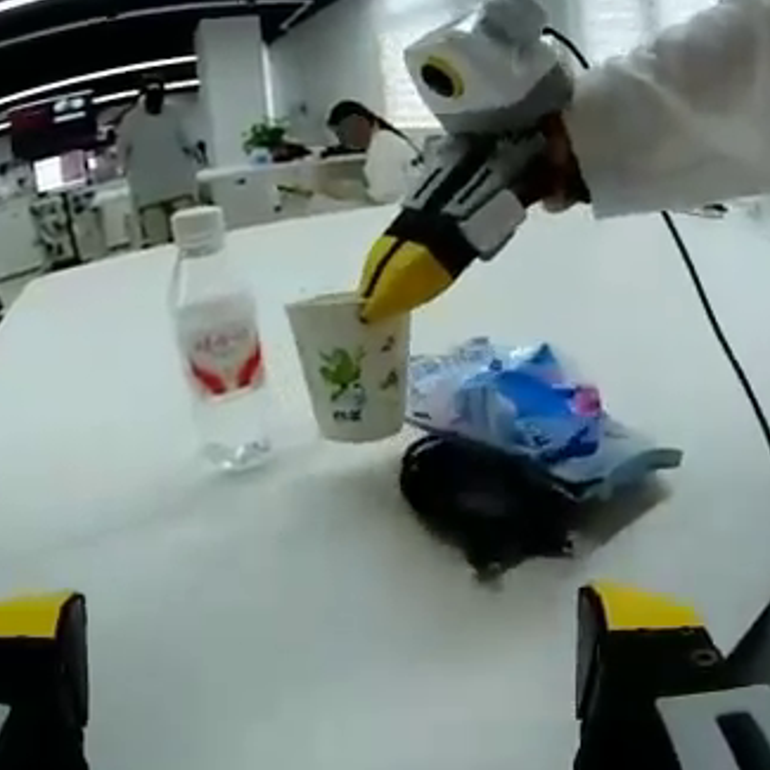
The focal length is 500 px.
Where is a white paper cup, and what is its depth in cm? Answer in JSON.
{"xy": [349, 368], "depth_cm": 28.2}
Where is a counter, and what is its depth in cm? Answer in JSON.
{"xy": [268, 640], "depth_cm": 22.6}
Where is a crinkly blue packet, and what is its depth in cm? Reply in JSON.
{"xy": [529, 403], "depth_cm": 33.0}
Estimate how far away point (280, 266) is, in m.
0.822
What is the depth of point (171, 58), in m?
5.300
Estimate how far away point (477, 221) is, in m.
0.234
